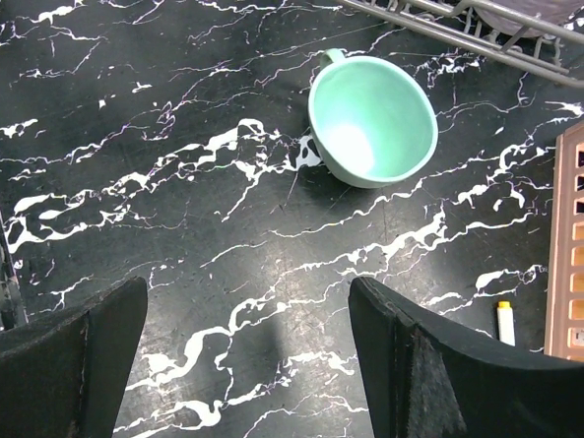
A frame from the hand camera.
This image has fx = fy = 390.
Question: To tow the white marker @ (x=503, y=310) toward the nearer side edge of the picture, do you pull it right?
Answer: Yes.

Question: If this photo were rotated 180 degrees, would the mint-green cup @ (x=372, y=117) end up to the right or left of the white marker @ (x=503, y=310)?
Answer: Right.

